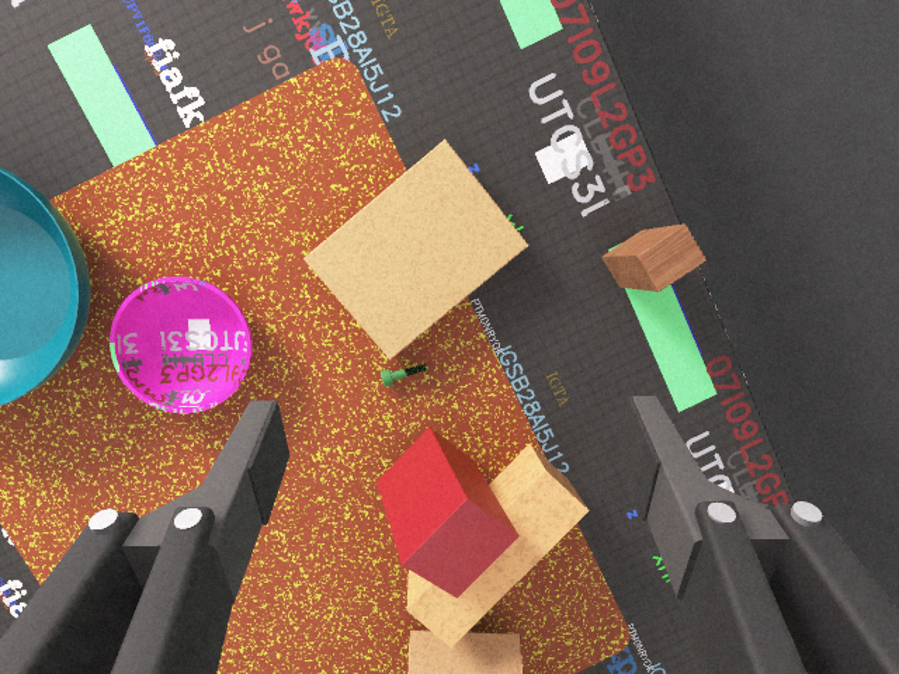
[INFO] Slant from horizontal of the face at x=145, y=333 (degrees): 36
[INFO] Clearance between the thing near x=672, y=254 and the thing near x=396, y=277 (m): 0.054
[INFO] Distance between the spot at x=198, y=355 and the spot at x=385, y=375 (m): 0.125
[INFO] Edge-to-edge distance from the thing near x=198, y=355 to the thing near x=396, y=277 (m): 0.051
